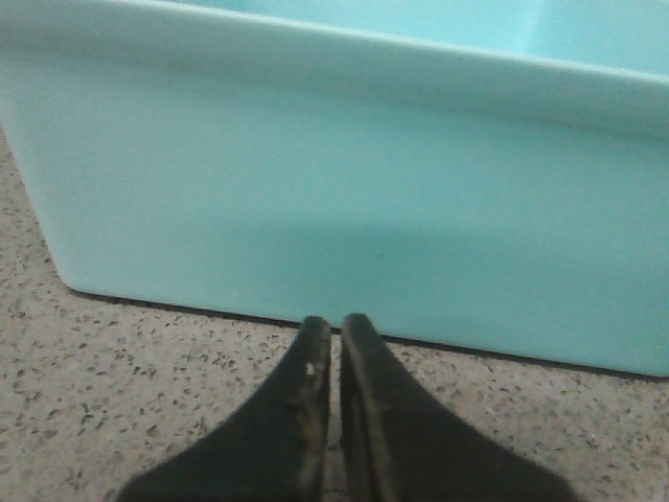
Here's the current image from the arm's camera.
**Question:** Distance of point (263, 361) from the lens (cm)? Number only.
**Answer:** 16.7

**Question:** Estimate how far from the lens point (184, 44) is. [cm] Number only.
**Answer:** 11.9

**Question:** Is point (127, 232) farther from the camera than point (101, 458)?
**Answer:** yes

